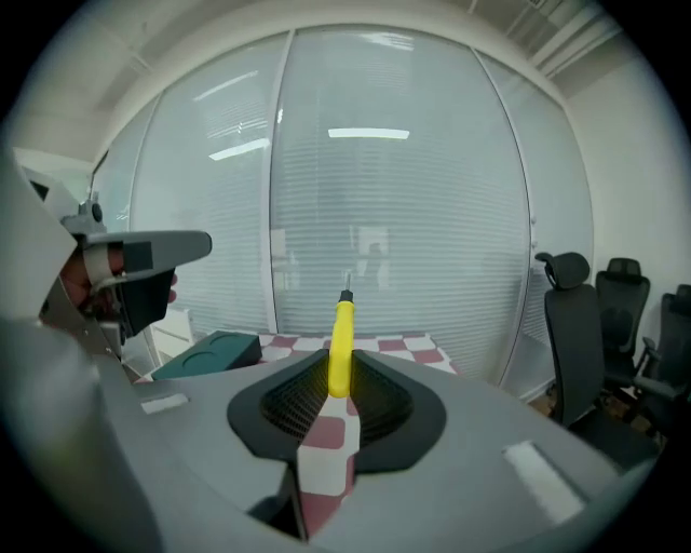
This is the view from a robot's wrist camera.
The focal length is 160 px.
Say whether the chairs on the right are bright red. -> No, they're black.
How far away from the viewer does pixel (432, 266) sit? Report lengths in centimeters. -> 49.9cm
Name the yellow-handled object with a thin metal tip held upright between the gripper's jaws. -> A screwdriver
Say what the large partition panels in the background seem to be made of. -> The panels seem to be made of glass.
